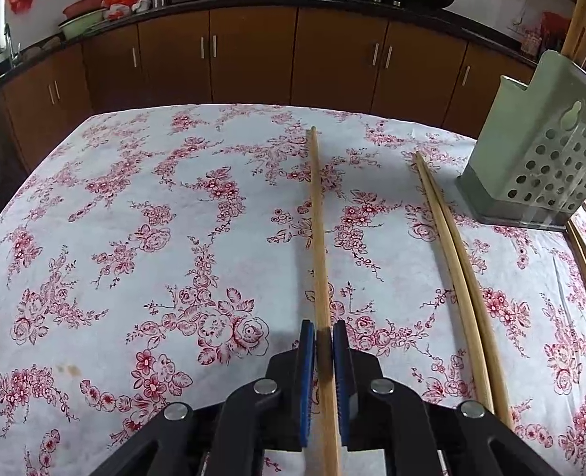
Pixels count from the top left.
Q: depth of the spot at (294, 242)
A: Around 6.6 in.
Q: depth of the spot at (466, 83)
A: Around 41.6 in.
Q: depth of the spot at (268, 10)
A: Around 37.1 in.
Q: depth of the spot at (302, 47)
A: Around 41.9 in.
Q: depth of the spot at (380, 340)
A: Around 5.0 in.
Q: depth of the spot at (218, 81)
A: Around 47.3 in.
